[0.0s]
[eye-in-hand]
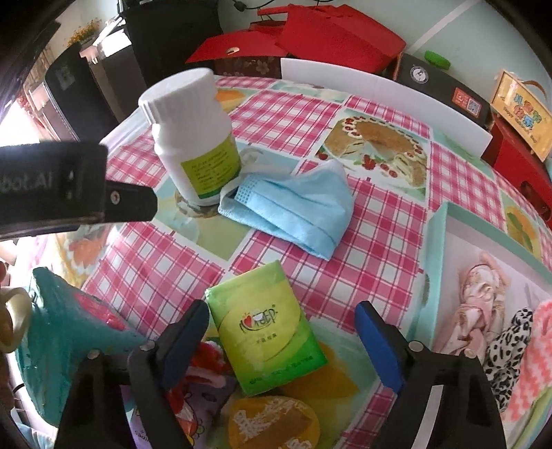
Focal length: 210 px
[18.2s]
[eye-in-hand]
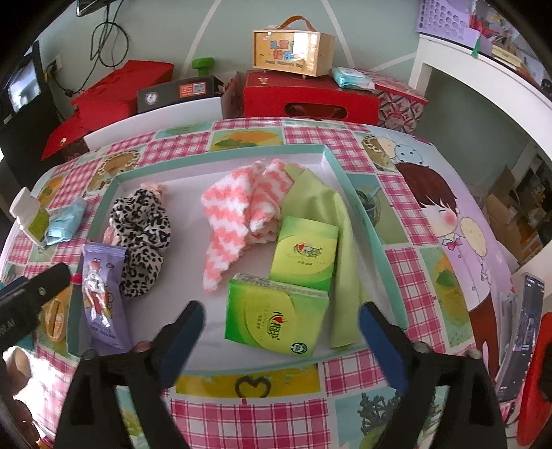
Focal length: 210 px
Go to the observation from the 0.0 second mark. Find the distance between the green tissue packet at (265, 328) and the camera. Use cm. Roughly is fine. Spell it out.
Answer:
Ten centimetres.
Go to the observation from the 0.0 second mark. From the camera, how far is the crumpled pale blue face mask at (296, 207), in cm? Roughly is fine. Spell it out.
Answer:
Thirteen centimetres.
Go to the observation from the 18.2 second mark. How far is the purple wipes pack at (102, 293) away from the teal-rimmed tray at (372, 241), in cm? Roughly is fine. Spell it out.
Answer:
Twenty-three centimetres.
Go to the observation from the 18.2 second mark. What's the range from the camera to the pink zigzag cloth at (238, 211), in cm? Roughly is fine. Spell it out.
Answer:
Sixteen centimetres.
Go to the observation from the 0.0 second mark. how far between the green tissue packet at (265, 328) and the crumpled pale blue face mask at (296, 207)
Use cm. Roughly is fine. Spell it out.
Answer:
Eight centimetres.
